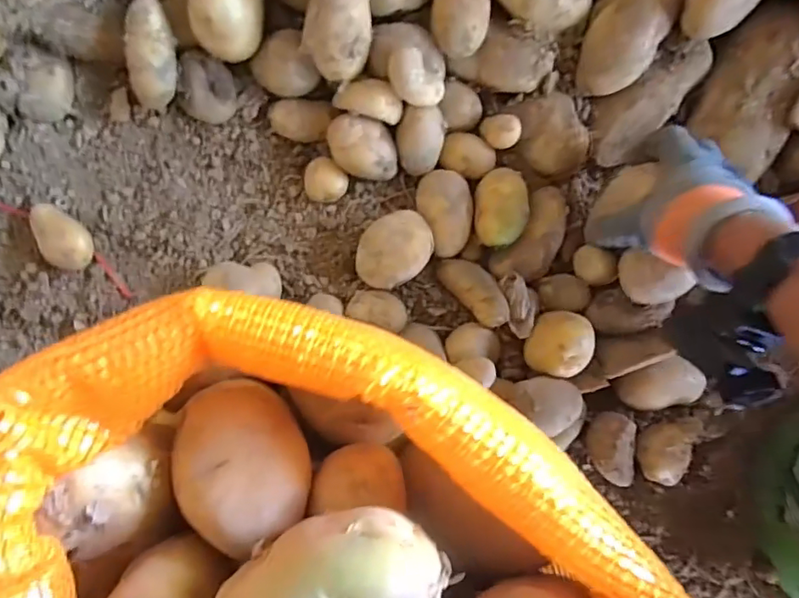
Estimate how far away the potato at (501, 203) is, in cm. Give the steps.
Edge pixels: (501, 167), (500, 249)
True size ≈ 7.4 cm
Apparent size = √((501 - 500)² + (249 - 167)²) = 82 px
Focal length ≈ 530 px
Distance = focal length · true size / apparent size = 530 · 7.4 / 82 = 47.8 cm
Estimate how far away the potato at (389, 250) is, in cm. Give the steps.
Edge pixels: (394, 211), (394, 289)
True size ≈ 6.9 cm
Apparent size = 289 - 211 = 78 px
Distance = focal length · true size / apparent size = 530 · 6.9 / 78 = 46.9 cm
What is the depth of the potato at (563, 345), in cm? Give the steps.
Edge pixels: (523, 345), (595, 345)
True size ≈ 6.3 cm
Apparent size = 595 - 523 = 72 px
Distance = focal length · true size / apparent size = 530 · 6.3 / 72 = 46.4 cm
